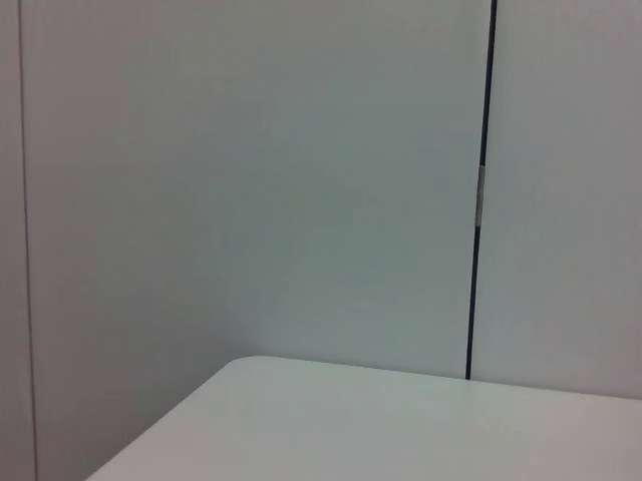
<question>What's the depth of the spot at (631,361) in this frame? Say it as you would aloud.</question>
<answer>forty-six centimetres</answer>
<question>The spot at (195,36) is how far from the camera? Say it as you would aloud.</question>
<answer>fifty centimetres</answer>
<question>how far between the spot at (195,36) and the spot at (528,185)
Say it as you would aloud.</question>
<answer>twenty-nine centimetres</answer>
<question>Find the real distance, not the image one, between the spot at (182,370) and the spot at (631,361). Say it as you would aloud.</question>
<answer>thirty-seven centimetres</answer>
<question>From the camera's viewpoint, is the spot at (351,391) closer in than the spot at (348,443)?</question>
<answer>no</answer>
<question>Is the spot at (182,370) less than 80 centimetres away from where the picture was taken?</question>
<answer>yes</answer>
<question>please estimate depth for the spot at (280,453)
Say it as you would aloud.</question>
<answer>thirty-six centimetres</answer>
